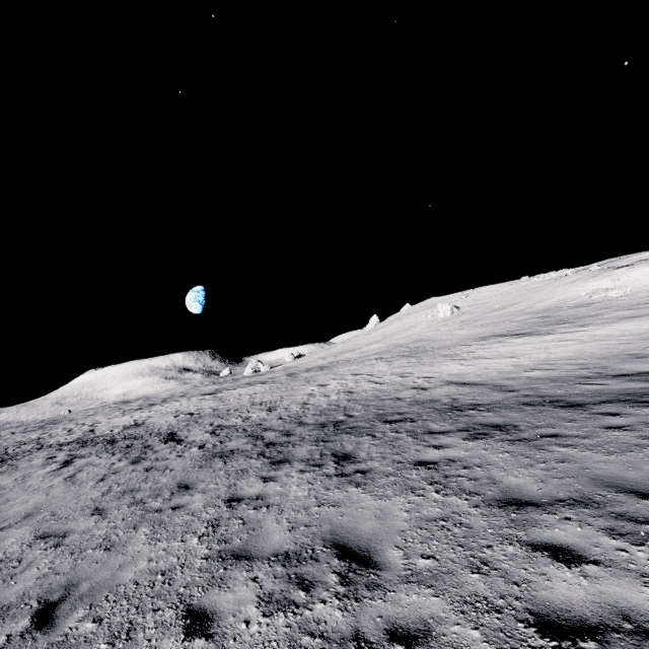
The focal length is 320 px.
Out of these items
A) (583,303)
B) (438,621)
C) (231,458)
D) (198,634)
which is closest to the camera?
(438,621)

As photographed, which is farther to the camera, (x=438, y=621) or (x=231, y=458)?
(x=231, y=458)

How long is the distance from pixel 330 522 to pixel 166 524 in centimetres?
340

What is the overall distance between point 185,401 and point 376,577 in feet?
121

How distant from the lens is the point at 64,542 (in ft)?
21.0

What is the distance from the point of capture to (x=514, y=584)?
10.9ft

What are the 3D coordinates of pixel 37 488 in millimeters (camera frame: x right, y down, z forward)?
(-9891, 5634, 11164)

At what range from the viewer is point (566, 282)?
126 ft

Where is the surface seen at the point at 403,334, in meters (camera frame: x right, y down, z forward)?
(12.35, 1.51, 51.00)

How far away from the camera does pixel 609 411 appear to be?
790 centimetres

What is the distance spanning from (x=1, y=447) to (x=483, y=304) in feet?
188

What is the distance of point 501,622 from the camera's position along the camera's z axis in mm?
2938

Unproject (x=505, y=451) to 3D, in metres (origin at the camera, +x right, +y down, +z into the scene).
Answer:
(3.73, 2.62, 6.68)

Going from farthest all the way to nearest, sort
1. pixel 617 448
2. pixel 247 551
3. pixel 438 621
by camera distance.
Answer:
pixel 617 448, pixel 247 551, pixel 438 621

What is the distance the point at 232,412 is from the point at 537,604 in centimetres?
1961

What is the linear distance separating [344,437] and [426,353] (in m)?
19.3

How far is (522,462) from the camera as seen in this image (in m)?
6.03

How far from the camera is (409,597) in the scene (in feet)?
11.2

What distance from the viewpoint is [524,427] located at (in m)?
7.91

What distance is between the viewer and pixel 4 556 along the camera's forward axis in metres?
6.29

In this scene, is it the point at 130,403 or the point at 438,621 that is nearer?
the point at 438,621

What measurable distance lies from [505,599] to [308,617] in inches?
78.1

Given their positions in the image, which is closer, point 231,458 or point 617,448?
point 617,448
